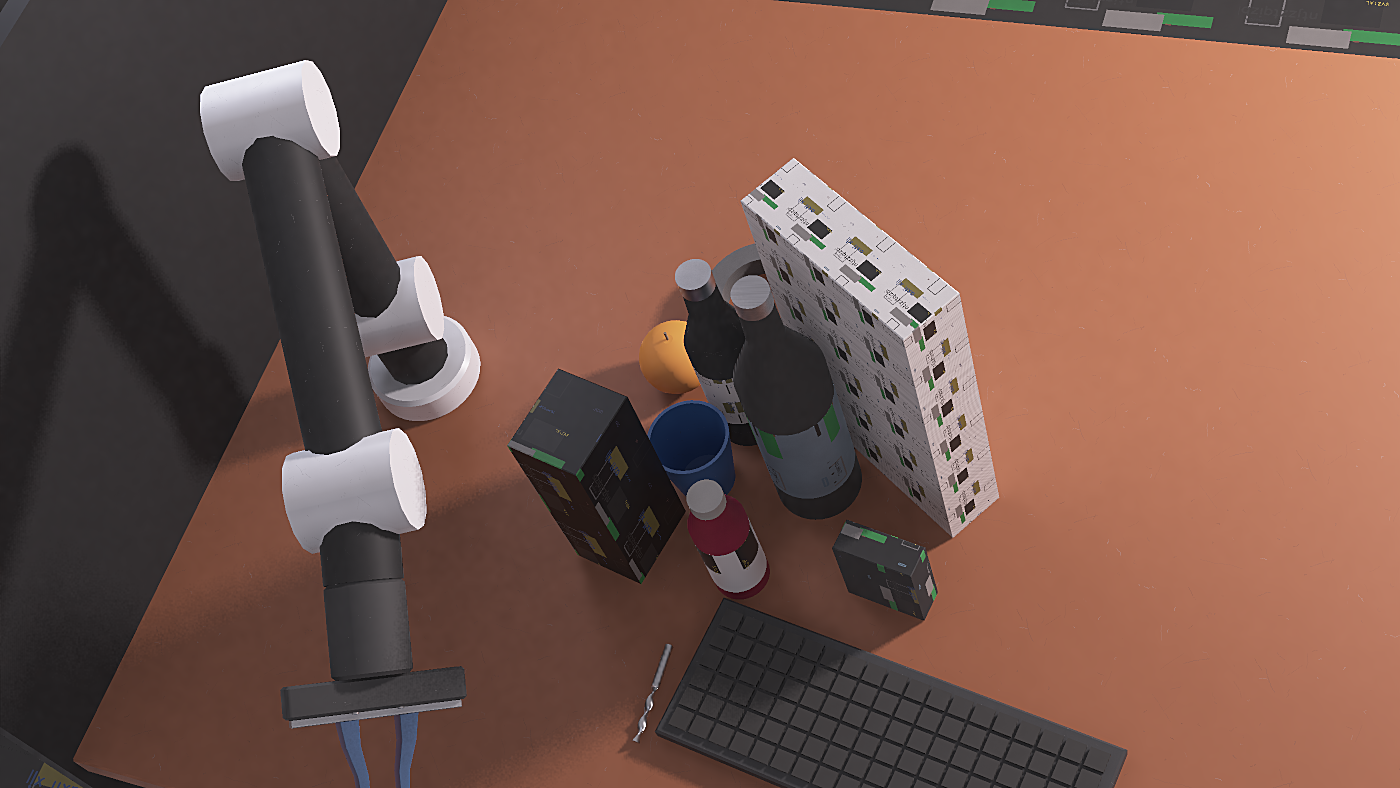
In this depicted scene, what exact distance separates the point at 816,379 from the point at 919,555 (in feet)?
0.539

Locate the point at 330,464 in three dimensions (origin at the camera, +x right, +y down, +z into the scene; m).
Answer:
(-0.276, 0.053, 1.373)

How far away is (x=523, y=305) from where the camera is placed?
179.2 centimetres

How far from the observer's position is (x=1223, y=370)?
1582mm

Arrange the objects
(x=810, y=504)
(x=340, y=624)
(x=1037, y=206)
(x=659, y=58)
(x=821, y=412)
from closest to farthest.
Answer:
(x=340, y=624), (x=821, y=412), (x=810, y=504), (x=1037, y=206), (x=659, y=58)

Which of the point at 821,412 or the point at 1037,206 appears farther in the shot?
the point at 1037,206

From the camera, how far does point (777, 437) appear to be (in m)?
1.478

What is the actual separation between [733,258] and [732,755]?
48.7 centimetres

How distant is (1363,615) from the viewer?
1444 millimetres

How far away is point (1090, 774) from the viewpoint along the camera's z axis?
1.412 m

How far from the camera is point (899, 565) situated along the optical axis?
1462mm

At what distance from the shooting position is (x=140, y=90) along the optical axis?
1582mm

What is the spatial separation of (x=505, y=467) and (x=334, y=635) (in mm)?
362

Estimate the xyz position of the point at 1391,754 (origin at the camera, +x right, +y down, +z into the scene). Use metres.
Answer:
(0.522, 0.272, 1.385)

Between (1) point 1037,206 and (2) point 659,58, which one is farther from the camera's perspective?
(2) point 659,58

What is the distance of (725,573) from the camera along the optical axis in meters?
1.532

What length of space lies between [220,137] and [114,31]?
0.178m
